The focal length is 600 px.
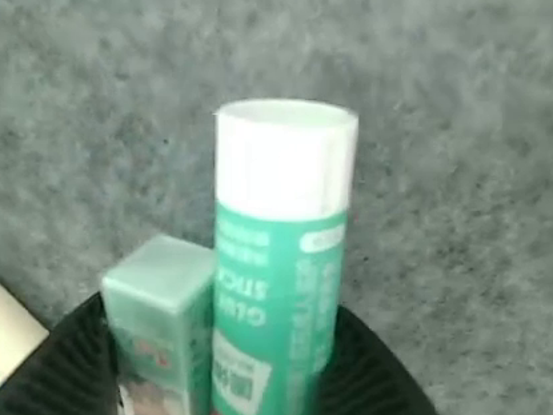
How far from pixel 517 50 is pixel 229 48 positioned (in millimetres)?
58

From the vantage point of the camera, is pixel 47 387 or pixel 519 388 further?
pixel 519 388

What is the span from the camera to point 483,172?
0.131 m

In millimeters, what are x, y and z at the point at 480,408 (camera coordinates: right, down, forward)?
(50, 50, 151)

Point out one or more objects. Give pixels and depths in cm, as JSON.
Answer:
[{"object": "eraser", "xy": [155, 335], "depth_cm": 10.0}, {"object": "glue stick", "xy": [280, 282], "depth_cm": 8.4}]

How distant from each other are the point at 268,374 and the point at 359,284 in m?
0.048

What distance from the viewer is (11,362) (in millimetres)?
120

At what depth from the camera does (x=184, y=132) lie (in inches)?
4.74

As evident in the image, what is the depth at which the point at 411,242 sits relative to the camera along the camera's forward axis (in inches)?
5.29

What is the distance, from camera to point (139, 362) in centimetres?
10.5

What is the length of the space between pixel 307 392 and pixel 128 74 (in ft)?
0.221

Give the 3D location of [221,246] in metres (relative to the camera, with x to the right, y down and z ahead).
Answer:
(-0.008, 0.006, 0.087)

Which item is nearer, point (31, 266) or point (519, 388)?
point (31, 266)

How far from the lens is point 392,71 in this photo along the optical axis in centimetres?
12.2

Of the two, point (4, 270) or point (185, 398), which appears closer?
point (185, 398)

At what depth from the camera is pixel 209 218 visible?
0.128 m

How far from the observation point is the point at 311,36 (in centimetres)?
11.7

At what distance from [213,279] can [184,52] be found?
45mm
